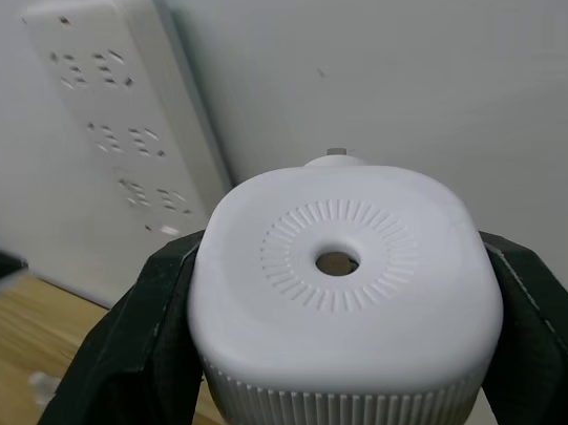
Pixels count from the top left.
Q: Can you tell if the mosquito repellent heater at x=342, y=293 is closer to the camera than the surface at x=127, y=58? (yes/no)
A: Yes.
